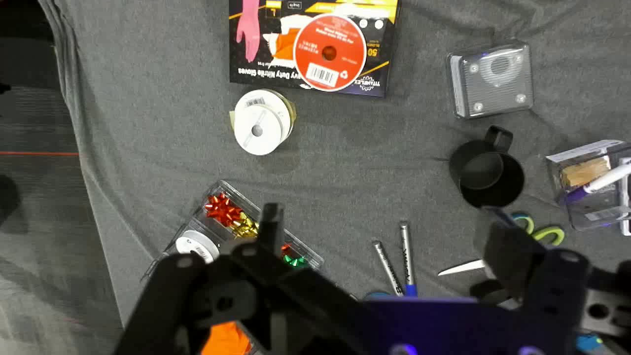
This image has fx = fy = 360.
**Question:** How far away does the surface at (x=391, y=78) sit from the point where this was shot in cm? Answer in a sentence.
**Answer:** The depth is 57.7 cm.

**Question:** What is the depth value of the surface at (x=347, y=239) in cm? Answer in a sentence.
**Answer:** It's roughly 68.7 cm from the lens.

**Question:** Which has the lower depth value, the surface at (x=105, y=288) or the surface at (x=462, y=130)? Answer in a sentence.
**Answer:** That would be the surface at (x=462, y=130).

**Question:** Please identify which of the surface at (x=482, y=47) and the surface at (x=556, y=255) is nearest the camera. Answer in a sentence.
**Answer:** The closer one is the surface at (x=556, y=255).

